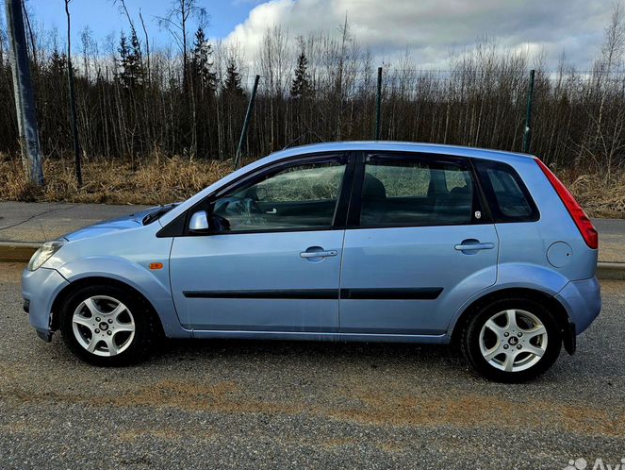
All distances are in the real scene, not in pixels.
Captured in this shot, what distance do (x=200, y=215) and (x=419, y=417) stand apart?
191 centimetres

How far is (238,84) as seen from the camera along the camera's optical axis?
54.3 feet

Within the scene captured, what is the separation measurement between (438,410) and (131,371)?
2.13m

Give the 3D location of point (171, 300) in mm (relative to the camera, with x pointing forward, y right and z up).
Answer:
(3261, -984, -457)

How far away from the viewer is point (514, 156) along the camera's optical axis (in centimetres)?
327

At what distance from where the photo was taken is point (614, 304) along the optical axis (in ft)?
16.1

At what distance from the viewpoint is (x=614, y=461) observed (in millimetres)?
2374

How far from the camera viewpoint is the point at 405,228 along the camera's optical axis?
311 centimetres

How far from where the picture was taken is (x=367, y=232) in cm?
312

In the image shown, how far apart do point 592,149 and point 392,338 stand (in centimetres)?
1184

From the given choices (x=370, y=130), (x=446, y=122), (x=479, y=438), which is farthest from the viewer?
(x=446, y=122)

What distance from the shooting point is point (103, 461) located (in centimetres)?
238

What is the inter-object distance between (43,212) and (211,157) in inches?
240

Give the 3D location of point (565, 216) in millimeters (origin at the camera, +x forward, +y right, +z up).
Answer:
(3062, 1684, 123)

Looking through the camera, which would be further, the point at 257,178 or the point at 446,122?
the point at 446,122

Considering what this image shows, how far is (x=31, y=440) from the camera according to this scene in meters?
2.54

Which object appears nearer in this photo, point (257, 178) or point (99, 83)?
point (257, 178)

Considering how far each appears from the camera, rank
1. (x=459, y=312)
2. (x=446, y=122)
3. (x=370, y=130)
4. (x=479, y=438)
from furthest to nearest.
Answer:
(x=446, y=122), (x=370, y=130), (x=459, y=312), (x=479, y=438)

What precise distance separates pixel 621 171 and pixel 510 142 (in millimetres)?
3998

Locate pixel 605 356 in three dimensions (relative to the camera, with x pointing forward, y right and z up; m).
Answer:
(3.63, 2.33, -0.96)

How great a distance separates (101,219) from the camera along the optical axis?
8146 mm

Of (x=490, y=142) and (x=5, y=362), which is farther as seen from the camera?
(x=490, y=142)

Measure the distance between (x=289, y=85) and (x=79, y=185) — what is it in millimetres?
7526
